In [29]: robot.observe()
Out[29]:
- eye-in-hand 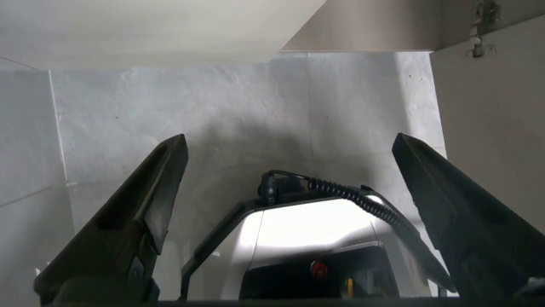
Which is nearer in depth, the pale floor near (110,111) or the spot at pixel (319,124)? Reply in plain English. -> That's the pale floor near (110,111).
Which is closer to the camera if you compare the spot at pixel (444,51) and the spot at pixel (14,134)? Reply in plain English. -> the spot at pixel (14,134)
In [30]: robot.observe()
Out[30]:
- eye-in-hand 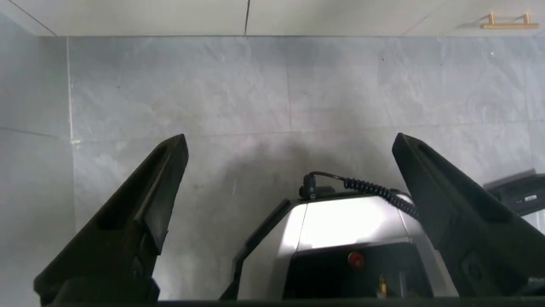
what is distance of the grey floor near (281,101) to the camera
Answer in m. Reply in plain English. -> About 0.766m from the camera.
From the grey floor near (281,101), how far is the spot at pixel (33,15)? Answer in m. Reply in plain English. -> Around 0.542m, point to point.
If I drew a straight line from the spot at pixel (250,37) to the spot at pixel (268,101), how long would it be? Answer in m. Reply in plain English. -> Around 0.181m.
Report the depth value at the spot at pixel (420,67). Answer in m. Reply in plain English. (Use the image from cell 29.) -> It's roughly 0.736m from the lens.
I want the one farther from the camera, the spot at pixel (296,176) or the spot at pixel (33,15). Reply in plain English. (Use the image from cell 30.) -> The spot at pixel (296,176) is more distant.
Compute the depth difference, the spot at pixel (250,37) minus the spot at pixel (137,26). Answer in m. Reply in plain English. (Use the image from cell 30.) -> Depth difference is 0.194m.
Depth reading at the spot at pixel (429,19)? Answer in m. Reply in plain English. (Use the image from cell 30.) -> 0.633m.
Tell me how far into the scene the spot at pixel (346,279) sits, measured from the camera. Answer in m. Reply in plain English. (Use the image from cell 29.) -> 0.487m from the camera.
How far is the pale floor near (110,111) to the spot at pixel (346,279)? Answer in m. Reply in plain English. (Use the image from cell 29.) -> About 0.574m, straight-line.
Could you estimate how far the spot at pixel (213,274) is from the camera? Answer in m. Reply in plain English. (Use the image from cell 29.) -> Approximately 0.448m.
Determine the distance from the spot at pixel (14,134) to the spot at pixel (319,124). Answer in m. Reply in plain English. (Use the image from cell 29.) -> Around 0.603m.
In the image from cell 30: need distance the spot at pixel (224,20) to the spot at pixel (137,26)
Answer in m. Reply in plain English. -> About 0.177m.
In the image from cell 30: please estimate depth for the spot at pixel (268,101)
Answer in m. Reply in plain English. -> Somewhere near 0.761m.
